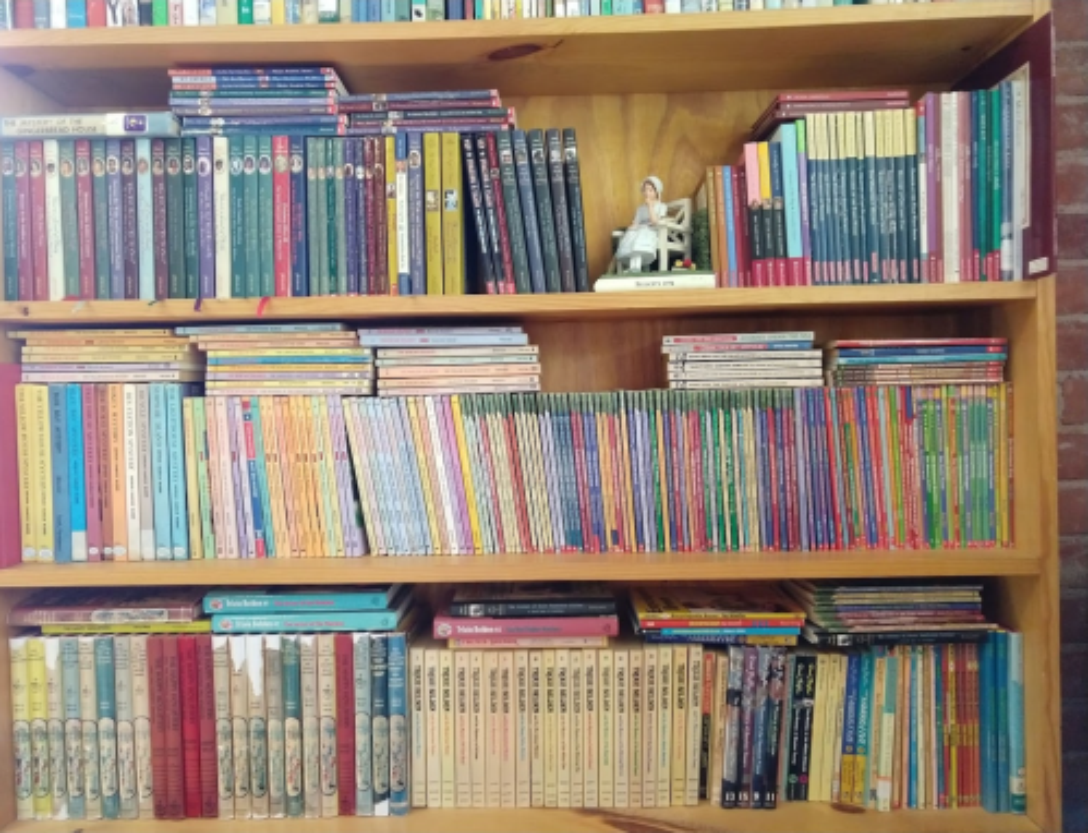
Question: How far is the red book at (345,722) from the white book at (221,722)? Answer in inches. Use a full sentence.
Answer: The Euclidean distance from the red book at (345,722) to the white book at (221,722) measures 5.4 in.

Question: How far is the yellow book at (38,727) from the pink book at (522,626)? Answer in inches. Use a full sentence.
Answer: The Euclidean distance from the yellow book at (38,727) to the pink book at (522,626) measures 21.4 in.

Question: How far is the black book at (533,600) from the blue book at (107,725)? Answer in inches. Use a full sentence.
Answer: The Euclidean distance from the black book at (533,600) to the blue book at (107,725) measures 19.1 in.

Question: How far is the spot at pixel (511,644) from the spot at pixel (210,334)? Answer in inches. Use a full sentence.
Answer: The Euclidean distance from the spot at pixel (511,644) to the spot at pixel (210,334) measures 18.7 in.

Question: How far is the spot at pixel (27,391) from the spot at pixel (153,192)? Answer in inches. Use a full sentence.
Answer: The Euclidean distance from the spot at pixel (27,391) to the spot at pixel (153,192) measures 10.2 in.

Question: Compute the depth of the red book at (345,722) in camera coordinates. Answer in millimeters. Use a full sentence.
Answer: The distance from the camera to the red book at (345,722) is 1401 mm.

